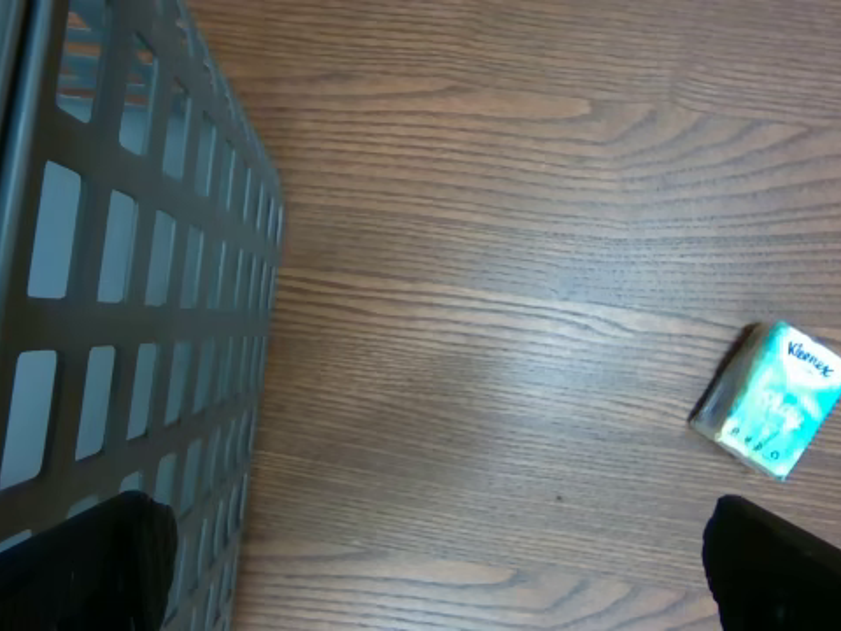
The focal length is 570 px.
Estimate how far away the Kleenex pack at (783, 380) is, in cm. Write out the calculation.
True size: about 7.5 cm
Edges: (734, 453), (812, 339)
Size in the image = sqrt((812 - 734)^2 + (453 - 339)^2) = 138 px
Depth = focal length * true size / size in the image = 570 * 7.5 / 138 = 31.0 cm
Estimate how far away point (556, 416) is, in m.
0.338
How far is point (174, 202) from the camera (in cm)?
16.2
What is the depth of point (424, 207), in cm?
34.2
